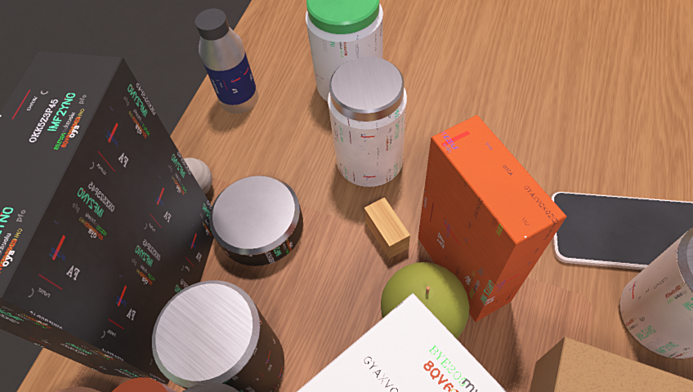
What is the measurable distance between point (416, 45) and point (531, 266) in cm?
34.0

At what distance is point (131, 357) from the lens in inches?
14.65

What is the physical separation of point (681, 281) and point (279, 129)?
1.300ft

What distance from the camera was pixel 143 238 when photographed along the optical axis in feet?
1.22

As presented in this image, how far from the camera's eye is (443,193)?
37.9 cm

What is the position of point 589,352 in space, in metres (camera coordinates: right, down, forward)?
(0.166, 0.107, 0.352)

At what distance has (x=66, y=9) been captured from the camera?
171.4 centimetres

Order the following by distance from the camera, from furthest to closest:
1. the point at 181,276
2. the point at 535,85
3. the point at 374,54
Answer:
the point at 535,85 > the point at 374,54 > the point at 181,276

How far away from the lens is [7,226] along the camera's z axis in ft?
0.87

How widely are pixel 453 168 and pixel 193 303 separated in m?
0.20

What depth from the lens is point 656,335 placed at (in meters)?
0.40

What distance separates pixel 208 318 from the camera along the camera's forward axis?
35.2 cm

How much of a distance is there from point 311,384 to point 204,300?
0.14 metres

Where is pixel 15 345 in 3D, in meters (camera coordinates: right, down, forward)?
(-0.734, 0.333, 1.144)

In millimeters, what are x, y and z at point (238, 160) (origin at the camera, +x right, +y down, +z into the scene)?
(-116, -38, 552)

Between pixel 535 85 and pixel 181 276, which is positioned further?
pixel 535 85

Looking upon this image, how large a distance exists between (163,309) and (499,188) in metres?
0.24

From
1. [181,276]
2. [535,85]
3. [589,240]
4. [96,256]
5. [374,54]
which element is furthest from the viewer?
[535,85]

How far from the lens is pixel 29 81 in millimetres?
318

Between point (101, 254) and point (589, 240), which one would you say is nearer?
point (101, 254)

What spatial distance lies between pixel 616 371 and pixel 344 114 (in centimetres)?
27.6

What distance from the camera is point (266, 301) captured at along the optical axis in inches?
18.50

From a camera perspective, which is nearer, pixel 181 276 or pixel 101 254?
pixel 101 254
